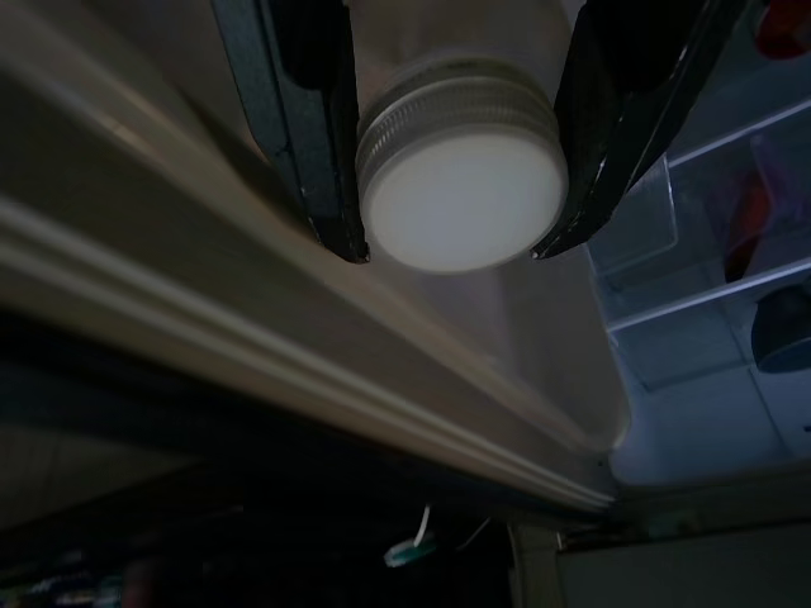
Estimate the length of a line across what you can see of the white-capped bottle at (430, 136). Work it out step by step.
True size ≈ 3.2 cm
Opposite edges: (359, 136), (556, 136)
Size in the image = 556 − 359 = 197 px
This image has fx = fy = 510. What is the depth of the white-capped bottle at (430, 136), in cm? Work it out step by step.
Depth = focal length × true size / size in the image = 510 × 3.2 / 197 = 8.3 cm
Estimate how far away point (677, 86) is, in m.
0.065
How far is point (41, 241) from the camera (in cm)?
7.8
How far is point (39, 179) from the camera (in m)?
0.078
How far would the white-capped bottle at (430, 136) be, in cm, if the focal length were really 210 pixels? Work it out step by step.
Depth = focal length × true size / size in the image = 210 × 3.2 / 197 = 3.4 cm
